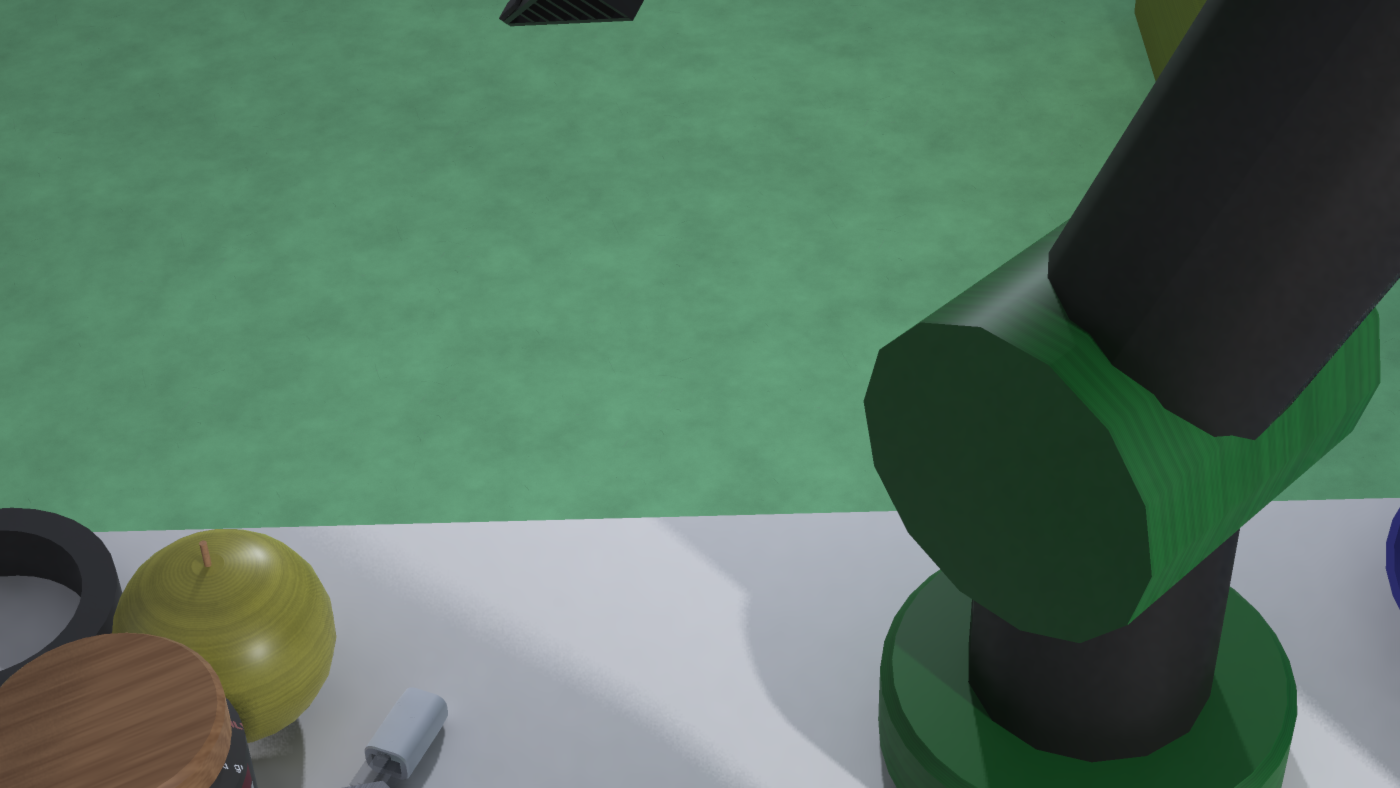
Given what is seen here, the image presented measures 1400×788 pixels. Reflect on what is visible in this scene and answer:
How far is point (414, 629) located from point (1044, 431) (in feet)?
0.98

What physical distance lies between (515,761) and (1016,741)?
17.5 centimetres

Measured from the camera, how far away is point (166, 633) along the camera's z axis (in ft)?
2.46

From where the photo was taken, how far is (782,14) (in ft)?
9.20

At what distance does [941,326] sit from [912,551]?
0.23 meters

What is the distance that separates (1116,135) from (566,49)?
677mm

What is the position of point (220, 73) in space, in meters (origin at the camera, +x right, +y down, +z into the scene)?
(-0.584, -0.390, 2.732)

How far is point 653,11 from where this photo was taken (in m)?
2.82

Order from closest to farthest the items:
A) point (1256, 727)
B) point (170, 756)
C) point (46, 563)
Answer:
point (170, 756) < point (1256, 727) < point (46, 563)

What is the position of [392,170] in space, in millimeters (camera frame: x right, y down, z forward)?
(-351, -255, 2564)

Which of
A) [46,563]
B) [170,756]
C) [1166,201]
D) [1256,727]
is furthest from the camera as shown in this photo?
[46,563]

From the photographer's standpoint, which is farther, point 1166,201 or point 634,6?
point 634,6

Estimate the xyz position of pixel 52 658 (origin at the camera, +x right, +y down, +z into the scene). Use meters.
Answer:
(-0.190, 0.078, 0.659)

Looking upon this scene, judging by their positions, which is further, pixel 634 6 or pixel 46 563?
pixel 46 563

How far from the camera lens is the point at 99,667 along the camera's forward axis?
2.152 feet

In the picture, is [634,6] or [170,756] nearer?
[170,756]

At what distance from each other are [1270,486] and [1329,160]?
0.15 m

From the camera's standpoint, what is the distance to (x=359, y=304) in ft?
7.79

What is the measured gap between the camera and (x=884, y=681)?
766 millimetres

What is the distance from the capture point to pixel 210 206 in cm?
251.9

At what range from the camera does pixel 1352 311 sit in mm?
587

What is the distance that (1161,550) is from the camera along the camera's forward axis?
2.047ft

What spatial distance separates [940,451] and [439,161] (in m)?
1.96
